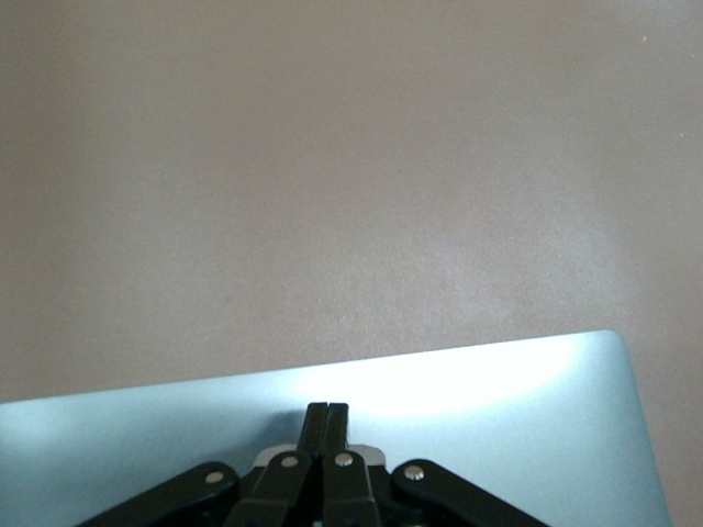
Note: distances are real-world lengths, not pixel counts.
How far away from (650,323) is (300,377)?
0.19 metres

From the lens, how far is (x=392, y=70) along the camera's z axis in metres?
0.25

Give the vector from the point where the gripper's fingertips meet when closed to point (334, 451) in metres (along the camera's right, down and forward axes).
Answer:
(0.004, -0.008, -0.040)

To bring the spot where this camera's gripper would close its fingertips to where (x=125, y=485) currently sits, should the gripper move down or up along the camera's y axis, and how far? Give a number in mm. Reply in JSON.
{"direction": "down", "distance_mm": 27}

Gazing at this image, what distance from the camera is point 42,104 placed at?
21.3cm

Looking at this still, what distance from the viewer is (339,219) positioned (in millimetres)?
222

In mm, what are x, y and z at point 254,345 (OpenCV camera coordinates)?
(-47, 36, 201)

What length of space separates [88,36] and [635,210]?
32.2 cm

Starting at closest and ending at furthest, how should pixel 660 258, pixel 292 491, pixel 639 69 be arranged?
pixel 292 491 → pixel 660 258 → pixel 639 69

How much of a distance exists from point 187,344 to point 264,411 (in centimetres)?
4.7

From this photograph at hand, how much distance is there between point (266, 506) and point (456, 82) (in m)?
0.24

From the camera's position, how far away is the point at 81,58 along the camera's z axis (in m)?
0.22

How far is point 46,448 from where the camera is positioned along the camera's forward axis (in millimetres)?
172

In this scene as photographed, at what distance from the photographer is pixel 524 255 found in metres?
0.23

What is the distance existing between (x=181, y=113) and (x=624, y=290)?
260 mm

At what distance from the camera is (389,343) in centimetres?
21.1

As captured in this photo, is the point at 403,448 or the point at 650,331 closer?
the point at 403,448

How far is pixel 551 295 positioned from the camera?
0.752ft

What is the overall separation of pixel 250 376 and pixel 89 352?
7.3 cm

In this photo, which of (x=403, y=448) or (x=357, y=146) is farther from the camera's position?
(x=357, y=146)

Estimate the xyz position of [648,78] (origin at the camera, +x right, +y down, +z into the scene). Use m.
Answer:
(0.192, -0.124, 0.276)

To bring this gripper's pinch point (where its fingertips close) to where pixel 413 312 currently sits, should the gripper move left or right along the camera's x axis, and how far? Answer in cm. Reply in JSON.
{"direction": "right", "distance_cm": 4.0}

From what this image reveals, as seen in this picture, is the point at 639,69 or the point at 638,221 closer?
the point at 638,221

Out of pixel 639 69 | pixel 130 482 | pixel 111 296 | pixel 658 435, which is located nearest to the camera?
pixel 130 482

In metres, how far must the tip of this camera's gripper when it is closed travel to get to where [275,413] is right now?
0.04

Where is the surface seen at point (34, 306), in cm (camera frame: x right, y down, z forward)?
(-14.5, 1.7, 19.1)

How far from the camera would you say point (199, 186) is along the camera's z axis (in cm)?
21.5
